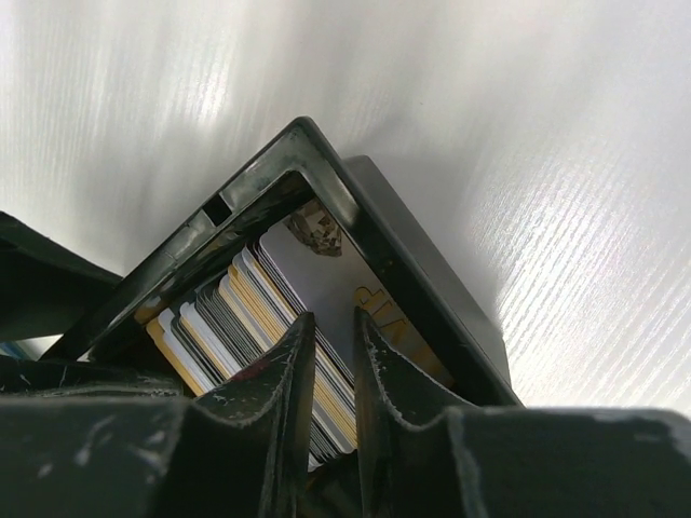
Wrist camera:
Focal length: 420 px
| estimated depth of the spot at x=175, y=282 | 14 centimeters |
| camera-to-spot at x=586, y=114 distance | 15 centimeters |
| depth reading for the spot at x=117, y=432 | 3 centimeters |
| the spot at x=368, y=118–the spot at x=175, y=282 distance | 10 centimeters |
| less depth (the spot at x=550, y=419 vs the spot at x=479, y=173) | The spot at x=550, y=419 |
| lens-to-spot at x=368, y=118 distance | 17 centimeters |
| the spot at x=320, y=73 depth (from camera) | 17 centimeters |
